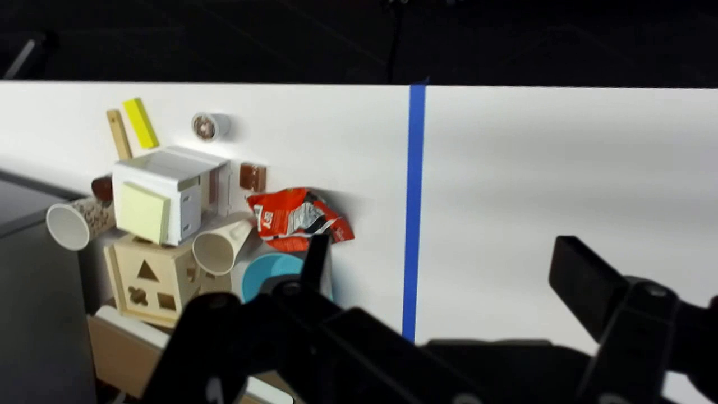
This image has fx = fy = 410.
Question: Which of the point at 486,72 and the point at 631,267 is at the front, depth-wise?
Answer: The point at 631,267

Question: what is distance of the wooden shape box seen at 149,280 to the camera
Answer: 27 in

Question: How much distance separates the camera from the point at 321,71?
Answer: 59 in

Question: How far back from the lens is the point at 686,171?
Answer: 21 in

